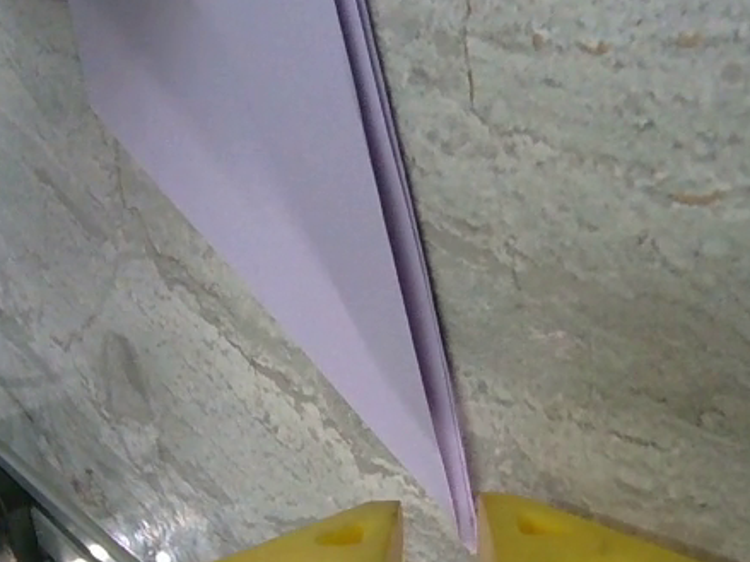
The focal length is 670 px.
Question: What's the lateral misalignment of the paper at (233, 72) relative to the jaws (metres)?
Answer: left by 0.039

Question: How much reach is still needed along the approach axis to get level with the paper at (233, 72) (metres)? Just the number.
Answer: 0.060

